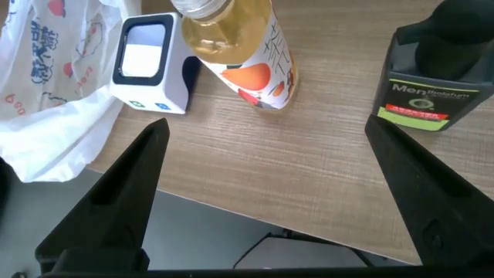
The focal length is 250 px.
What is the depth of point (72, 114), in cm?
34.2
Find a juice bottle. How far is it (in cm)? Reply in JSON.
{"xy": [247, 46], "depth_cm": 17.5}
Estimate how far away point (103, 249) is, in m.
0.06
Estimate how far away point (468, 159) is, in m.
0.22
